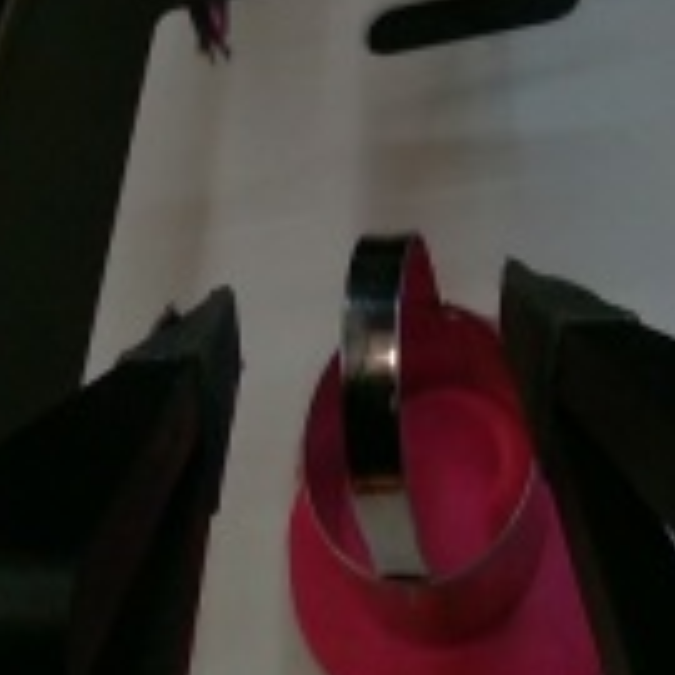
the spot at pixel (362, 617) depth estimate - 0.210 m
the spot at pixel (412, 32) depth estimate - 0.307 m
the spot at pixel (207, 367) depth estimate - 0.119 m
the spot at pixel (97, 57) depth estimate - 0.359 m
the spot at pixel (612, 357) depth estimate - 0.104 m
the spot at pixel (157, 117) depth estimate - 0.327 m
